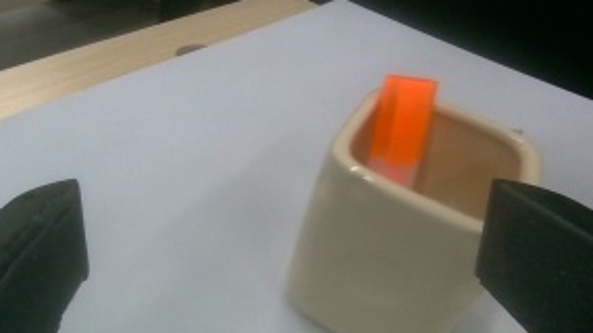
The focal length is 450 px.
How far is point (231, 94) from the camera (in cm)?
40.3
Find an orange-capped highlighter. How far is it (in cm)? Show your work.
Location: (404, 107)
Opposite edges: (376, 125), (427, 134)
Span in the image = sqrt((427 - 376)^2 + (134 - 125)^2) = 52 px
True span: about 2.4 cm
Distance from the camera = focal length * true span / span in the image = 450 * 2.4 / 52 = 20.8 cm
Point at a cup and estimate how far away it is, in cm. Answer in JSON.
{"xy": [383, 282], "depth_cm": 19.4}
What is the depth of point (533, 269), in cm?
8.0
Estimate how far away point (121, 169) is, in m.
0.314
